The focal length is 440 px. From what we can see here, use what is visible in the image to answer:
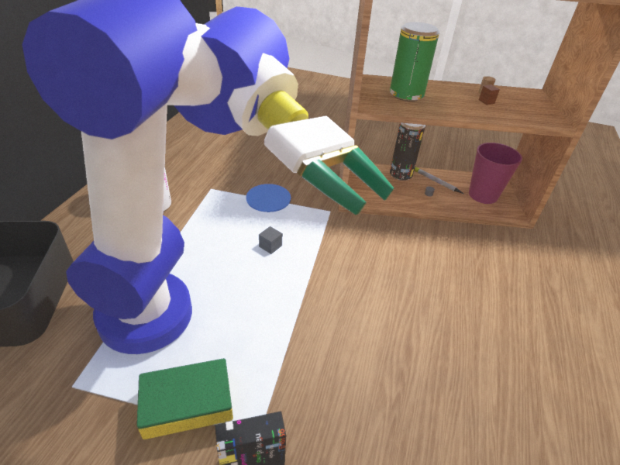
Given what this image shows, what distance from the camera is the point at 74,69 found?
35.4 cm

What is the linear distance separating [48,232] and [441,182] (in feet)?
2.560

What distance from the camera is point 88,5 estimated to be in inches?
13.55

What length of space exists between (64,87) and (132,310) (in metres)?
0.300

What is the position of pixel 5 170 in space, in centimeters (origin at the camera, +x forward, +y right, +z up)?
(88.9, -62.1, 12.5)

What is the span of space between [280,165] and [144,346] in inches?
21.47

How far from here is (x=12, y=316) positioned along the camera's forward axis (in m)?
0.593

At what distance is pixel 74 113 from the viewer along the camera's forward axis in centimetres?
38.4

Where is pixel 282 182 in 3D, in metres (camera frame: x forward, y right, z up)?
(0.975, -0.061, 0.112)

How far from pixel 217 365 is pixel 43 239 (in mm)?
399

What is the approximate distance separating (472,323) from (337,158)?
1.349ft

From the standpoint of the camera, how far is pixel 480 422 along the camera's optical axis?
58.3 cm

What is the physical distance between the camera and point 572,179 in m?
1.053

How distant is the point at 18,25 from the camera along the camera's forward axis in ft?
2.751

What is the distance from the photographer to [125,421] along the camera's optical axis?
1.830 ft

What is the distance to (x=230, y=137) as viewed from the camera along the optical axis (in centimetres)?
111.1

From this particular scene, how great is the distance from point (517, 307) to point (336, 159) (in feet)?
1.559

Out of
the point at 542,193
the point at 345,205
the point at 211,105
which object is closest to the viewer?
the point at 345,205

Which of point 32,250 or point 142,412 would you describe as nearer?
point 142,412

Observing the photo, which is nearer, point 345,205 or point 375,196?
point 345,205

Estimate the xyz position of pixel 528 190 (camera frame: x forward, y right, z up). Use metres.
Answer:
(0.912, 0.456, 0.088)

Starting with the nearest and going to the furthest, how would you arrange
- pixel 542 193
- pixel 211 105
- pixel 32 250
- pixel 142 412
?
pixel 211 105, pixel 142 412, pixel 32 250, pixel 542 193
